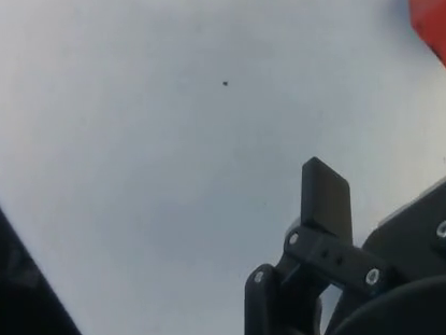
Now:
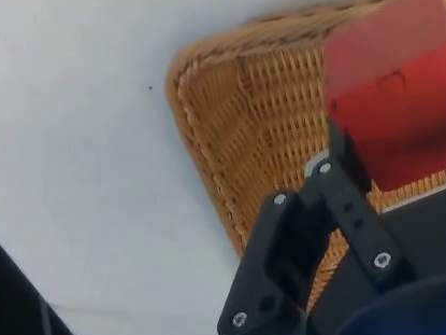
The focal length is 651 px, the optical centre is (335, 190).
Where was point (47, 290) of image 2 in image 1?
out of view
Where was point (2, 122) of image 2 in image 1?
[166, 324]
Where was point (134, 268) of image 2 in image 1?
out of view
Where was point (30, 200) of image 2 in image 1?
out of view
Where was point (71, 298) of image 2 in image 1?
out of view
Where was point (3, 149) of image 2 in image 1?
out of view
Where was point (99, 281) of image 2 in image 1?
out of view
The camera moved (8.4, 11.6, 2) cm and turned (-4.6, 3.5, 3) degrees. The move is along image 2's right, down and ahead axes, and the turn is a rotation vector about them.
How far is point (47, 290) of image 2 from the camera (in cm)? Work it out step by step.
Same point in image 1: out of view, so can't triangulate
Depth ≈ 60.1 cm
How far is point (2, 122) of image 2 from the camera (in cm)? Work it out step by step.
Same point in image 1: (166, 324)
Lens distortion: too large to triangulate
Depth ≈ 46.5 cm
